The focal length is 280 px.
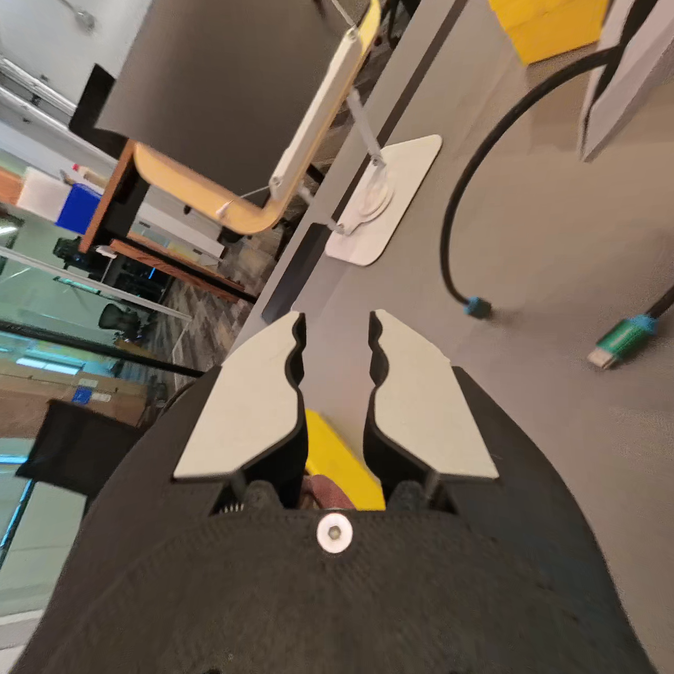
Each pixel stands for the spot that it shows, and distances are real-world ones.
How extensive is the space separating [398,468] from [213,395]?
2.14 inches

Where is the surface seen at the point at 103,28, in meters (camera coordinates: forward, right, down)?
(2.992, -2.472, -3.263)

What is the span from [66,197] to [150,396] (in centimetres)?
286.8

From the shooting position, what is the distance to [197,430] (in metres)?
0.07

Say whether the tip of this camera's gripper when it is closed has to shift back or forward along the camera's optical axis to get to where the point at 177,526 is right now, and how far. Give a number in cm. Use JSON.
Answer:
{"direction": "back", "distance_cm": 8.9}

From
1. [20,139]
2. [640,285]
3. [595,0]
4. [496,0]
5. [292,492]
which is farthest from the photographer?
[20,139]

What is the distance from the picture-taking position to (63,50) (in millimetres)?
2917

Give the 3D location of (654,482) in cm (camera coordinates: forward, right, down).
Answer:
(17.5, 19.7, 9.0)

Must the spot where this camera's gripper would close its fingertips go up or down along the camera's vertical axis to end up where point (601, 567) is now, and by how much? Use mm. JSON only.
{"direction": "down", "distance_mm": 50}

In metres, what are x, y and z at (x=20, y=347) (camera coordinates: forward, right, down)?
(4.103, -4.592, 0.150)

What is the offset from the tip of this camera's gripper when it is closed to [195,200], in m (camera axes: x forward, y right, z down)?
(0.244, -0.193, -0.175)

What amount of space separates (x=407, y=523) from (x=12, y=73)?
4.84 meters

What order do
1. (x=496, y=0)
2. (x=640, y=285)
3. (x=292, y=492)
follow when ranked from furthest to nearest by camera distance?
(x=496, y=0)
(x=640, y=285)
(x=292, y=492)

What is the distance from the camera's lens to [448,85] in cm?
46.0

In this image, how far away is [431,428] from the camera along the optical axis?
7.2 centimetres

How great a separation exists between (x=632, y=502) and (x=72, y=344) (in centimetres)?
198.9

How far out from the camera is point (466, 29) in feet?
1.56

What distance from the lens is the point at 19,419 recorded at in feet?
9.03

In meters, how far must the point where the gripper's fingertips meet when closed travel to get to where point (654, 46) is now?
0.19

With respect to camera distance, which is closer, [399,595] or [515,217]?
[399,595]

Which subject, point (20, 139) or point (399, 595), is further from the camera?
point (20, 139)

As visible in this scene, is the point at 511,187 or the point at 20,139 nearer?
the point at 511,187

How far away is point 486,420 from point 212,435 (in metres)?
0.07

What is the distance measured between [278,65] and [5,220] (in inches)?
286.86

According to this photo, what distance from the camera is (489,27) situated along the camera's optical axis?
1.424 ft

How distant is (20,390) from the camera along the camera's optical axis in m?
2.67

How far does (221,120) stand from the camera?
37.3 centimetres
